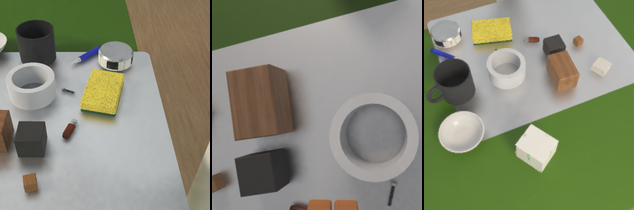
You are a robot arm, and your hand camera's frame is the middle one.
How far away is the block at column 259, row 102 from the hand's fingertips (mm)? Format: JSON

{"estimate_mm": 249}

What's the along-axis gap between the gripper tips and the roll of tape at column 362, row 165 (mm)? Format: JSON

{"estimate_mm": 224}

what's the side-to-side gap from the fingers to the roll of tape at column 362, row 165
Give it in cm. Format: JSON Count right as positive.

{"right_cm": 3}

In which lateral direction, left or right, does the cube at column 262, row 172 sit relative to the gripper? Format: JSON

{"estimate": "left"}

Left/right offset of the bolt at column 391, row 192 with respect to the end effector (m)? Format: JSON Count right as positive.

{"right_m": 0.07}

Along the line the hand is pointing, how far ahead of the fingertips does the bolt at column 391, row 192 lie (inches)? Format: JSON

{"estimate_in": 9}

